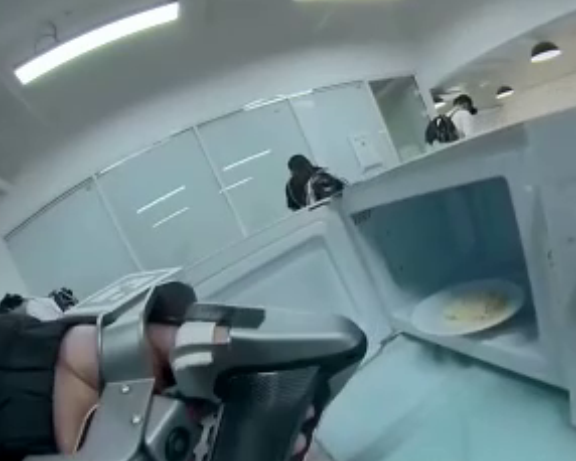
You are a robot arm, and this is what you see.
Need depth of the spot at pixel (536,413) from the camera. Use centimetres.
roughly 17.8 centimetres
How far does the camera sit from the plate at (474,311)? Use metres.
roughly 0.316 metres
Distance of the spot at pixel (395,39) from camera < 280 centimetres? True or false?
false
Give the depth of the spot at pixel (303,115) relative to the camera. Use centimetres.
roughly 385.0 centimetres
